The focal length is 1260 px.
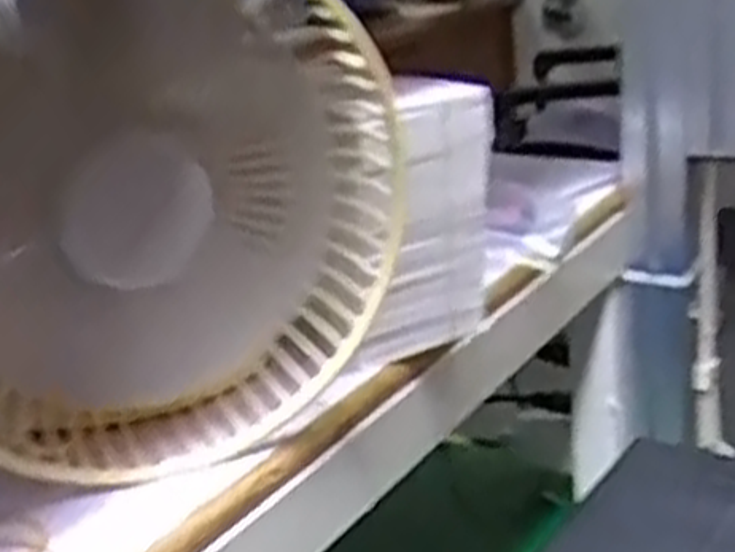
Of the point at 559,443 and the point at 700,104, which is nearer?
the point at 700,104

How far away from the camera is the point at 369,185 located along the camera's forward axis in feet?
1.613

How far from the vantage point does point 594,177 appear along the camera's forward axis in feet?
2.712

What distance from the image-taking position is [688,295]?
0.798 metres

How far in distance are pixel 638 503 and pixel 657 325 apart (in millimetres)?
180

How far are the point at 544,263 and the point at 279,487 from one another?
22.7 cm

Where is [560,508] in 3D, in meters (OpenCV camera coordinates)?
(0.138, 0.166, 0.889)

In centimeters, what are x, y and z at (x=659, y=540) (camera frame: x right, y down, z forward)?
(14.9, 13.5, 63.3)

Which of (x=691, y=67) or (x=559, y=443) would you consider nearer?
(x=691, y=67)

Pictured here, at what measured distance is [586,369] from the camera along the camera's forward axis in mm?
833

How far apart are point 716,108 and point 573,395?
21.5 cm

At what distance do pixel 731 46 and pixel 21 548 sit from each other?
0.502m

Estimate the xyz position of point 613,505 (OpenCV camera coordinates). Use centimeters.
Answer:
(12.8, 12.0, 64.7)

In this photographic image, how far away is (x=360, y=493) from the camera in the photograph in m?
0.533

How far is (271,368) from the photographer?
1.661 ft

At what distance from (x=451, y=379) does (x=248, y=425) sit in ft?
0.490

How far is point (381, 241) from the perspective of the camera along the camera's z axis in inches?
19.39

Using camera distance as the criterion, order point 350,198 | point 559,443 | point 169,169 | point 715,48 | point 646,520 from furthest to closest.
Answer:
point 559,443 → point 715,48 → point 646,520 → point 350,198 → point 169,169

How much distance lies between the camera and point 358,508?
536 mm

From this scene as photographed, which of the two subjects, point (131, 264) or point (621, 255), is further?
point (621, 255)

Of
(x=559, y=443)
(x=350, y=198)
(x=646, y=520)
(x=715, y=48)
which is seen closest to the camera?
(x=350, y=198)

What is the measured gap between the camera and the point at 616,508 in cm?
64.7

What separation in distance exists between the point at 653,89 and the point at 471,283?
25.9 cm
